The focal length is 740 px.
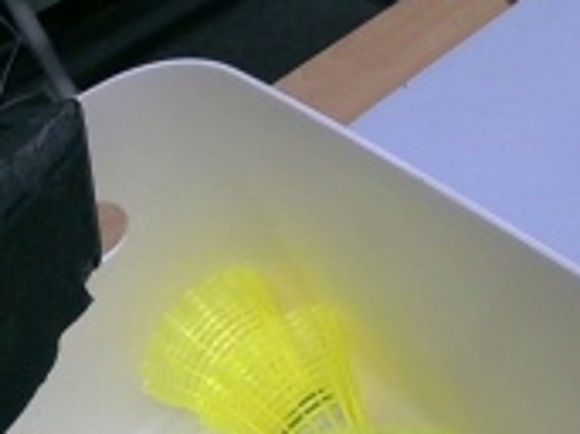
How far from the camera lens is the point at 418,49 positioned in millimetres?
496

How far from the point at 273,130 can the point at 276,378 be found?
9.3 centimetres

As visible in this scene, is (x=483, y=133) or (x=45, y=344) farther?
(x=483, y=133)

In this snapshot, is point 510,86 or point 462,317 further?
point 510,86

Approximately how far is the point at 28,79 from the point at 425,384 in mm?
1742

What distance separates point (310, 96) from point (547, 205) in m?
0.193

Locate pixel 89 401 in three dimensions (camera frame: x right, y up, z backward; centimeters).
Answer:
(-7.6, -7.0, -29.5)

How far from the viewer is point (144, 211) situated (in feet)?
0.909

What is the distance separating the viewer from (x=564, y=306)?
162 mm

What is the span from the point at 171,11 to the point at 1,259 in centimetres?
196.9

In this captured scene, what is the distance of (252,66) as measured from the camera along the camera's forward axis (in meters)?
1.684

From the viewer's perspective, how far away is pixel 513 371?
20.1cm

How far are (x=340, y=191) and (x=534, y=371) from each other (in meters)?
0.076

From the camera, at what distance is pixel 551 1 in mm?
468

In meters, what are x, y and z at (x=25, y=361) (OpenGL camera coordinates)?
(-0.029, -0.016, -0.086)

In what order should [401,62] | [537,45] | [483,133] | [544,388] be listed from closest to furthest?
[544,388]
[483,133]
[537,45]
[401,62]

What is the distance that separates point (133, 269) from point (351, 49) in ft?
0.951

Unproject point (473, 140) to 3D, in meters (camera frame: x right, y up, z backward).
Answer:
(0.101, 0.042, -0.397)

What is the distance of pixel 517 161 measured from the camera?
1.242ft

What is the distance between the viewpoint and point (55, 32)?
196.4cm

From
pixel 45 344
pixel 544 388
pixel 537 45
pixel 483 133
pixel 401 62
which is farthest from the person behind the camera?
pixel 401 62

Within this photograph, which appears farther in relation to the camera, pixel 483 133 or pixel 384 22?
pixel 384 22

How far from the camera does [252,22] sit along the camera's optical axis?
71.50 inches
